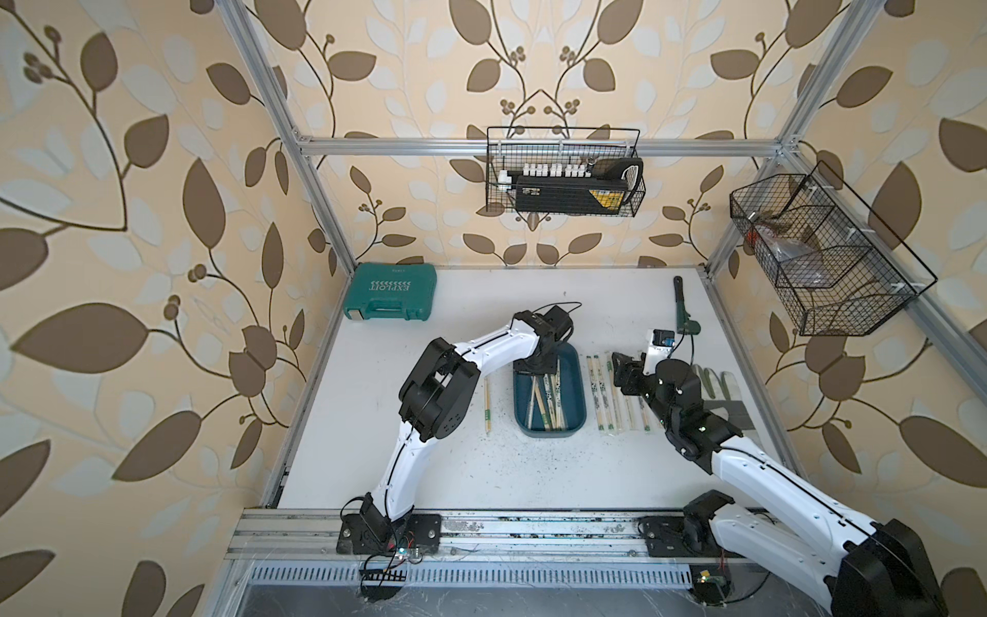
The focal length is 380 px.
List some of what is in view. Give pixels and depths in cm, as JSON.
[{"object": "black power supply box", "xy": [535, 195], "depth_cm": 85.1}, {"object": "plastic bag in basket", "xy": [783, 247], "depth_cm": 74.6}, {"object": "green plastic tool case", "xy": [405, 291], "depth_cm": 111.0}]
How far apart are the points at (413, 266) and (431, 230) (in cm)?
12.7
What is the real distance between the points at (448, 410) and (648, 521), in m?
0.517
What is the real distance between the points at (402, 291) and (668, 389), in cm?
77.3
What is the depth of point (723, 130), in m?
0.909
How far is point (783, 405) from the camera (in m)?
0.963
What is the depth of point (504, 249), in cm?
121.2
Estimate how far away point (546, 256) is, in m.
1.239
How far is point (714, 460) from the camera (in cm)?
56.9
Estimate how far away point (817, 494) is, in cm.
47.6
